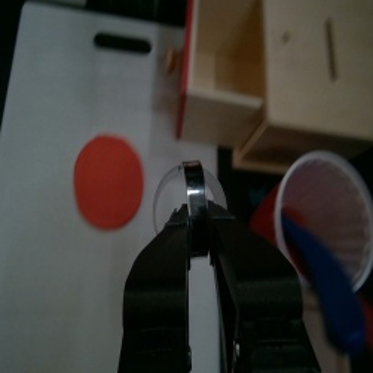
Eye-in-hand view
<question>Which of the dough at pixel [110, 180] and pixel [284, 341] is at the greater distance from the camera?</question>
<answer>the dough at pixel [110, 180]</answer>
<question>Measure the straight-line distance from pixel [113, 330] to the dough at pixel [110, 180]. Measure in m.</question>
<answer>0.140 m</answer>
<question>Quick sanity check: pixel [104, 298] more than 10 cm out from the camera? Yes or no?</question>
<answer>yes</answer>
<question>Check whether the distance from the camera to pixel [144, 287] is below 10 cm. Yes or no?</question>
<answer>yes</answer>
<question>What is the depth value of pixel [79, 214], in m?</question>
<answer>0.299 m</answer>
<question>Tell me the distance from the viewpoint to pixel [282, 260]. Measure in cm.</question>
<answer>7.7 cm</answer>
